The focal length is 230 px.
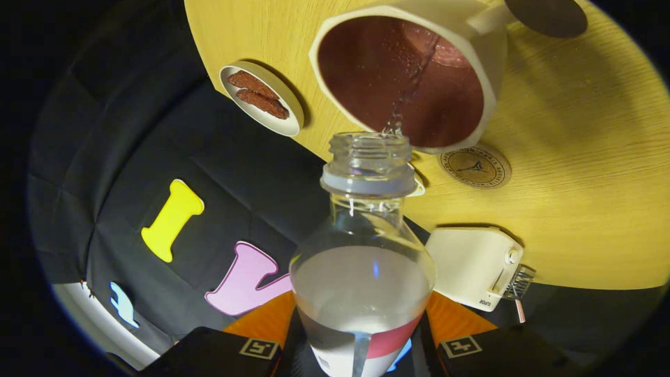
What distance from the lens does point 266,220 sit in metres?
0.643

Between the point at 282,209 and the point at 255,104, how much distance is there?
1.154 ft

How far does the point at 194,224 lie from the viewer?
62.4 cm

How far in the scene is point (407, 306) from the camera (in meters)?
0.078

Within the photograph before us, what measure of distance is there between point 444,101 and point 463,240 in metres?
0.318

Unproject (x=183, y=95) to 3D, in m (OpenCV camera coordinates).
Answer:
(-0.616, -0.422, 0.687)

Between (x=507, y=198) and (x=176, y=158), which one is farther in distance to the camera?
(x=176, y=158)

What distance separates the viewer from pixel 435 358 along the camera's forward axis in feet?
0.195

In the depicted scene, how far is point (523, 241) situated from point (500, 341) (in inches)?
16.41

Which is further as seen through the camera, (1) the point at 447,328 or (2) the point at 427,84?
(2) the point at 427,84

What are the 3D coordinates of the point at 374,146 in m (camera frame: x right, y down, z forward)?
(0.014, -0.017, 0.081)

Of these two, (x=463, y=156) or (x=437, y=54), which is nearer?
(x=437, y=54)

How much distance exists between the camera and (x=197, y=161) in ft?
2.165

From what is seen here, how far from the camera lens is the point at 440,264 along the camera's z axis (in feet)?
1.170

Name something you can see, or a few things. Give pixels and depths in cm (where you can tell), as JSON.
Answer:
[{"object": "white cup", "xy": [412, 66], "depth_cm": 13.9}, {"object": "dark round coaster", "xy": [545, 7]}, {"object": "clear plastic bottle", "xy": [362, 283]}, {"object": "round tan disc", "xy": [475, 166], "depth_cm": 24.6}, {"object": "small white dish", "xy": [261, 98], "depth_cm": 38.2}, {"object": "wooden table", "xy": [594, 164]}]

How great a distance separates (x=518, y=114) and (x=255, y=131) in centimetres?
70.1

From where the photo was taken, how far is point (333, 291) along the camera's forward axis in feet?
0.267

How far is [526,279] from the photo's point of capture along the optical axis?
36.8cm
